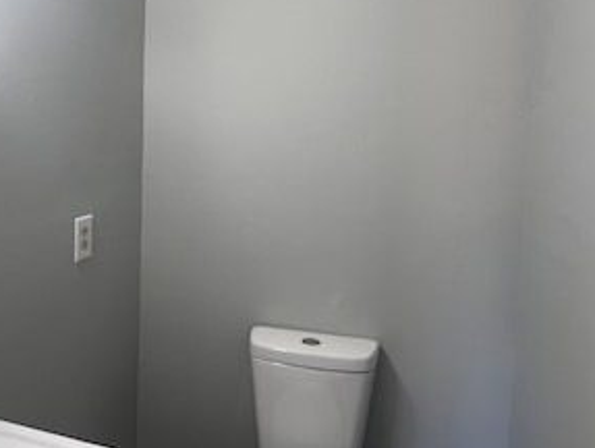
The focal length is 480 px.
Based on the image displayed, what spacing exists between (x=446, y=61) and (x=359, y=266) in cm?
68

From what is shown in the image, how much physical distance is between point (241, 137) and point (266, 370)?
74 centimetres

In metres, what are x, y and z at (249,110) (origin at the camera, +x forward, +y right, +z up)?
(1.57, -0.17, 0.38)

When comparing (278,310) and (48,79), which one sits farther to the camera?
(278,310)

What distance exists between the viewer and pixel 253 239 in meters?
1.64

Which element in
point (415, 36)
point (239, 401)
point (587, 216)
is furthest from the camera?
point (239, 401)

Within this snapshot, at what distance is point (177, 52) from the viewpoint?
5.14ft

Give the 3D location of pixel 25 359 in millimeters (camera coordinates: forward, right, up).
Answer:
(1206, -708, -342)

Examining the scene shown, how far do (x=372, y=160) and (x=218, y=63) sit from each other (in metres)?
0.60

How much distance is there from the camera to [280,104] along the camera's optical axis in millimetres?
1545

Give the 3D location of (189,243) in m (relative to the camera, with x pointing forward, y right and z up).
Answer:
(1.69, -0.40, -0.06)

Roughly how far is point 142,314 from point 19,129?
89 centimetres

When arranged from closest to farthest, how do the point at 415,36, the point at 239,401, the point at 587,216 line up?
the point at 587,216
the point at 415,36
the point at 239,401

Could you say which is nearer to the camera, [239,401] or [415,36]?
[415,36]

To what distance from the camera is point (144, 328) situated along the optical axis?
1.77 m

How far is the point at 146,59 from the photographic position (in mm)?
1584

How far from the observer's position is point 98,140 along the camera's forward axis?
1.38 m

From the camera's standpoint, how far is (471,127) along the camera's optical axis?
4.91 ft

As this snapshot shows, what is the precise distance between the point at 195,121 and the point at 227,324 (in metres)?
0.71

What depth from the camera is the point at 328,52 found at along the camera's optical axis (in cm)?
150

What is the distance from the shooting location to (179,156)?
164 centimetres

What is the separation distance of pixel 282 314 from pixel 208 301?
0.27m

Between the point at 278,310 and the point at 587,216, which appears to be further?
the point at 278,310
